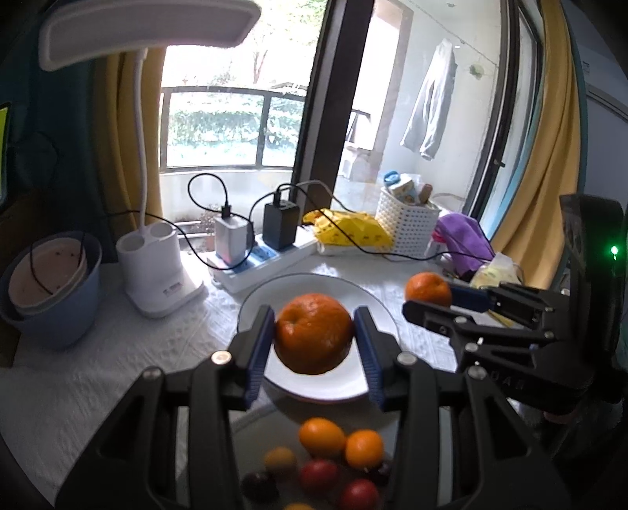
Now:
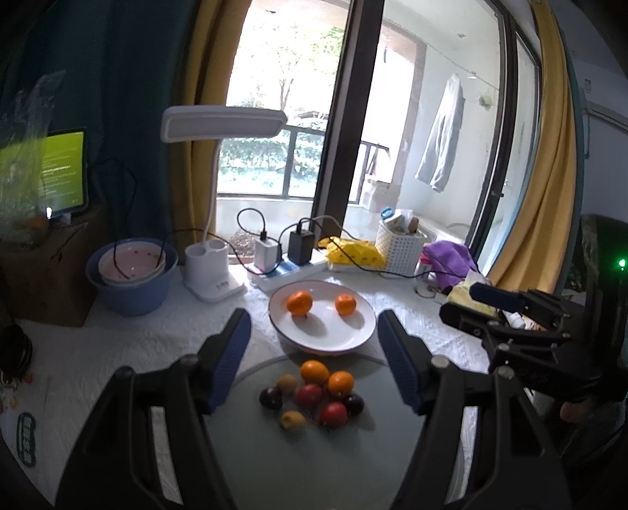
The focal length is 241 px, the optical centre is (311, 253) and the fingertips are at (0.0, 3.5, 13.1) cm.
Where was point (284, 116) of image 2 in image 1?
[254, 14]
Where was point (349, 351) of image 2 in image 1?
[363, 396]
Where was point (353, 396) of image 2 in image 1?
[383, 466]
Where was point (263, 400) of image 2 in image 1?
[249, 493]
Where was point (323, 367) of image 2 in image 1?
[333, 428]
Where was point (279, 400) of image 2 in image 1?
[273, 489]
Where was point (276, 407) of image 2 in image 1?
[271, 499]
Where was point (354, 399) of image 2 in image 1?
[384, 470]
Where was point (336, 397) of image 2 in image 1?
[361, 472]
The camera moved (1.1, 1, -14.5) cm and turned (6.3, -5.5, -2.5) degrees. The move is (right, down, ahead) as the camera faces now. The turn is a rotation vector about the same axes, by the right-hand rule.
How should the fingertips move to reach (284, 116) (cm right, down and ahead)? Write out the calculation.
Match in image 1: (254, 14)
Lens distortion: too large to triangulate
Depth ≈ 26.6 cm
Right of the camera ≈ -3.4 cm
Down from the camera ≈ -17.1 cm
From the fingertips = (right, down, depth) − fingertips = (-3.4, -17.1, 26.6) − (0.0, 3.5, 13.1) = (-3.4, -20.6, 13.5) cm
Would closing now pinch that exact spot? no
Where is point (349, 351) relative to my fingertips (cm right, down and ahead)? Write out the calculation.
Match in image 1: (363, 396)
Lens distortion: too large to triangulate
Depth ≈ 31.3 cm
Right of the camera ≈ 5.3 cm
Down from the camera ≈ 13.7 cm
From the fingertips = (right, down, depth) − fingertips = (5.3, 13.7, 31.3) − (0.0, 3.5, 13.1) = (5.3, 10.2, 18.2) cm
Would closing now pinch that exact spot? no
